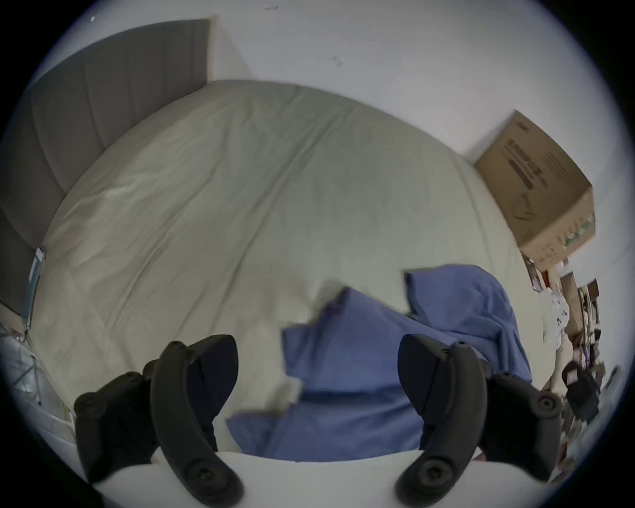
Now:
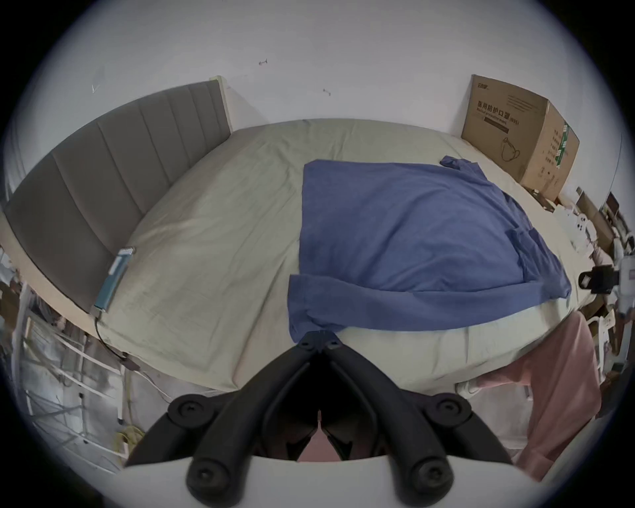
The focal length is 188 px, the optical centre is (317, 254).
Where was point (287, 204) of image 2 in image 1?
[180, 248]
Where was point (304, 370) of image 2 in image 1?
on the gripper
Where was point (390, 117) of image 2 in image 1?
[403, 114]
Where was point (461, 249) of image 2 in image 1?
hidden
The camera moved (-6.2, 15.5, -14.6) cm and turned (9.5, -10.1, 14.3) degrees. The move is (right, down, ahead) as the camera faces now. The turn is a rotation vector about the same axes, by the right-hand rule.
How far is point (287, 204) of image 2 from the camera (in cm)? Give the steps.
Same point in image 1: (180, 248)
Lens distortion: too large to triangulate
Depth ≈ 34.8 cm
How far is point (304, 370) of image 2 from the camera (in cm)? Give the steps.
Same point in image 1: it moves with the camera, so can't triangulate
Depth ≈ 7.4 cm
